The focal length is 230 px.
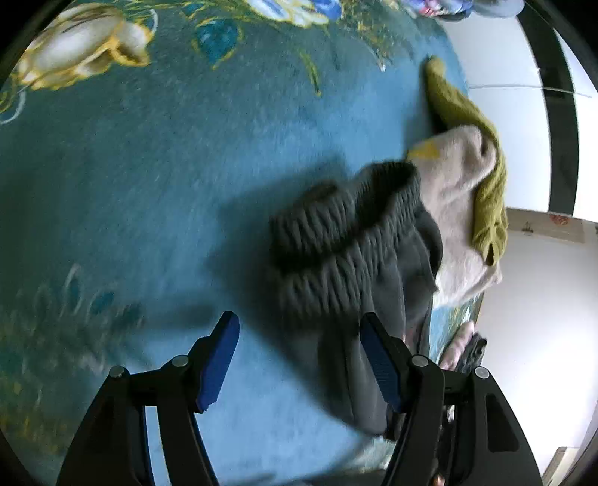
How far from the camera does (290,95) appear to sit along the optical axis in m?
0.121

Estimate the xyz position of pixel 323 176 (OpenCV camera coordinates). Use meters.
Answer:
(0.016, -0.053, 0.146)

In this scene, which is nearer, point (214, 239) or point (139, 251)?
point (139, 251)

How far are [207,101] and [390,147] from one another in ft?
0.565

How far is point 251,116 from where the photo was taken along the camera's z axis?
110mm

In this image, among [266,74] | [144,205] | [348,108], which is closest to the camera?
[144,205]

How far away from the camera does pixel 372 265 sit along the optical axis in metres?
0.124

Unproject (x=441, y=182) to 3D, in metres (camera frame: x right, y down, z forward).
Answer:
(0.180, -0.091, 0.238)

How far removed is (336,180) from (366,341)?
0.353ft

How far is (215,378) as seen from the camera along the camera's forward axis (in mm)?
74

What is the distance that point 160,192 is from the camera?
8.8 centimetres

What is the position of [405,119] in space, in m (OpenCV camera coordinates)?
(0.125, -0.158, 0.213)

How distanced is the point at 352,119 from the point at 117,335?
0.210 meters

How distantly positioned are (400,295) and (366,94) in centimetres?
17.5

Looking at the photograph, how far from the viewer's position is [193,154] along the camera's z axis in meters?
0.095

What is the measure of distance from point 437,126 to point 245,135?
1.159 feet

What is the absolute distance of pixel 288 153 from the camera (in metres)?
0.128

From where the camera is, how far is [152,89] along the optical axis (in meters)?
0.073

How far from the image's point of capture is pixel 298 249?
11.3 cm

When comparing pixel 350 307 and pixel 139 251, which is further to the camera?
pixel 350 307

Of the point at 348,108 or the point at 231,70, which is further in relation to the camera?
the point at 348,108

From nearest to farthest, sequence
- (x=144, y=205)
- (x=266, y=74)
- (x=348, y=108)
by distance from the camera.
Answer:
1. (x=144, y=205)
2. (x=266, y=74)
3. (x=348, y=108)

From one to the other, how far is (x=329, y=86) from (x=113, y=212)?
164 mm
